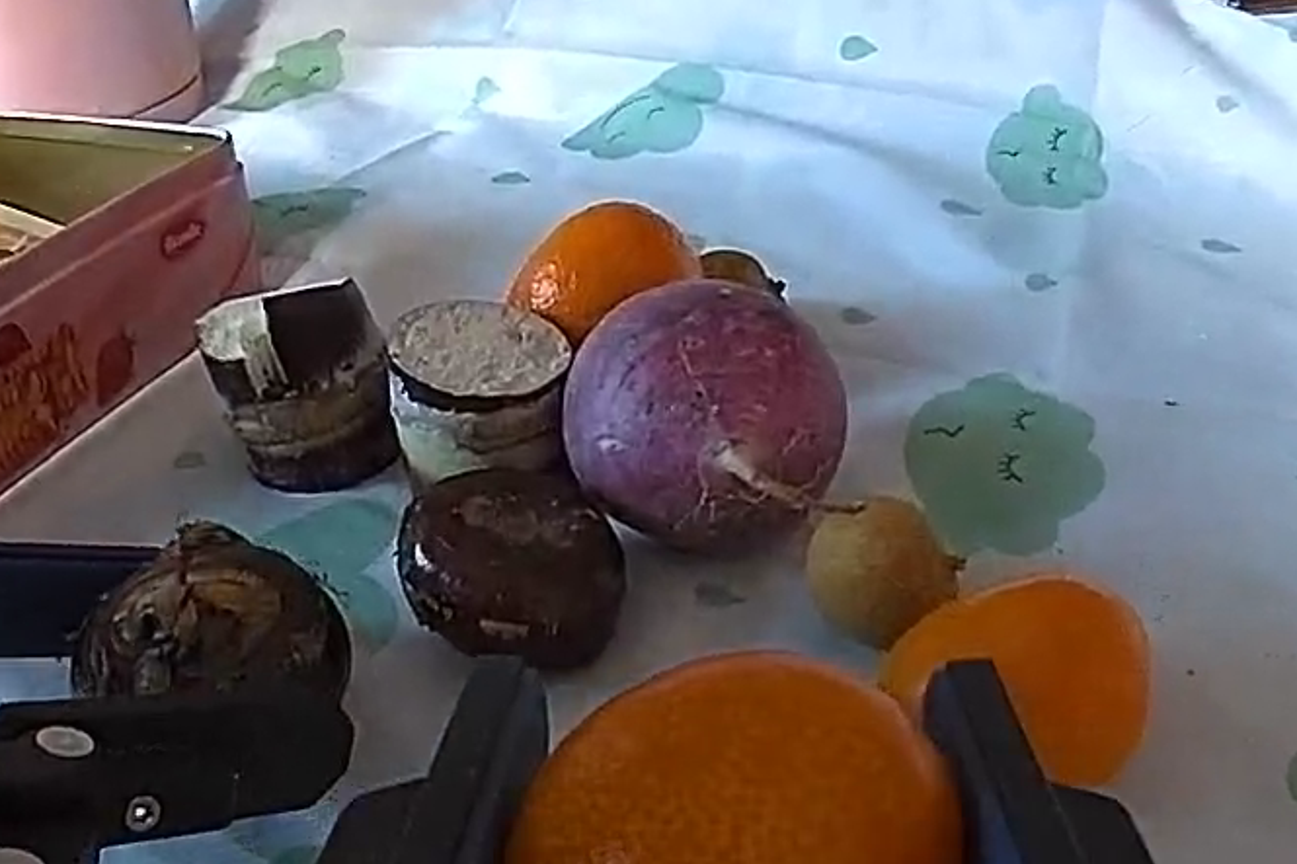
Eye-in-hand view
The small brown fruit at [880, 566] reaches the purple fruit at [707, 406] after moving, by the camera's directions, 1 in to the left, 1 in up and 0 in forward.
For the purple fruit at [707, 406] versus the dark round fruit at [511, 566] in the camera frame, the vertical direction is up.
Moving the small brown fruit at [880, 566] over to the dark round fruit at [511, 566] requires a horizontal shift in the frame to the left.
